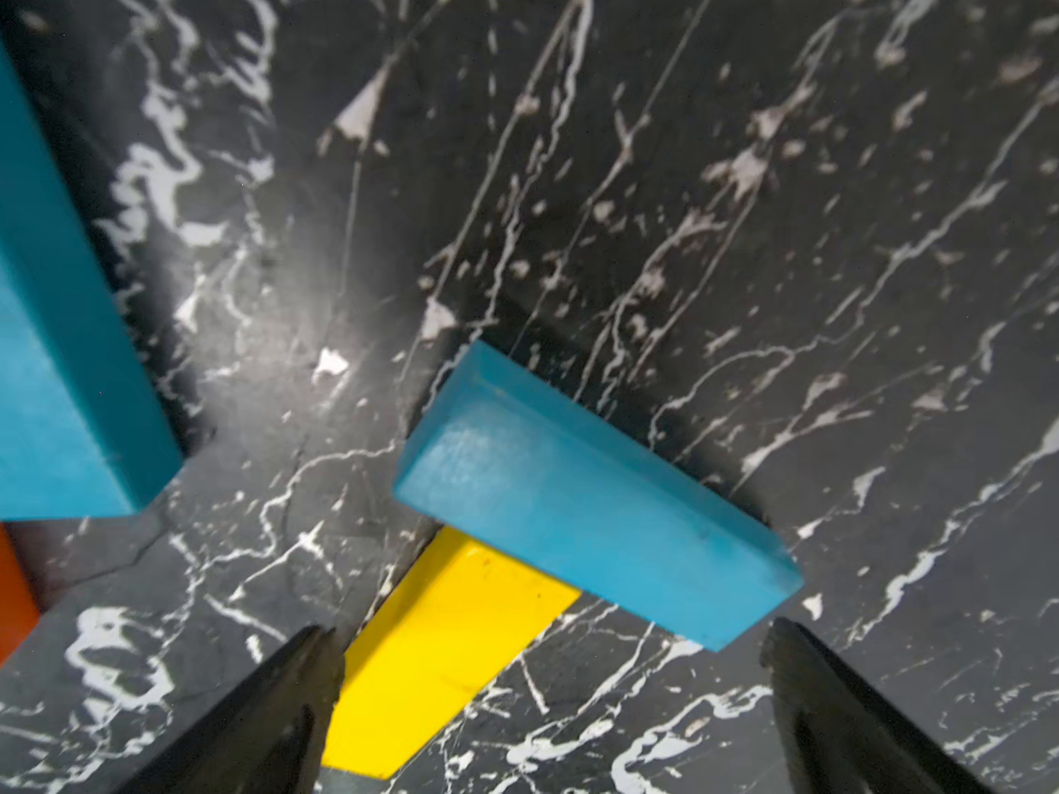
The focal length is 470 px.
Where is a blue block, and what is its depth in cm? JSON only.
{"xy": [515, 465], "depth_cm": 8.5}
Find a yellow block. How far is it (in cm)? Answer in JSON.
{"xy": [470, 607], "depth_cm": 10.4}
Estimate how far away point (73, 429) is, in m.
0.075
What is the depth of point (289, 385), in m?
0.091
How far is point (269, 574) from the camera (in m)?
0.114
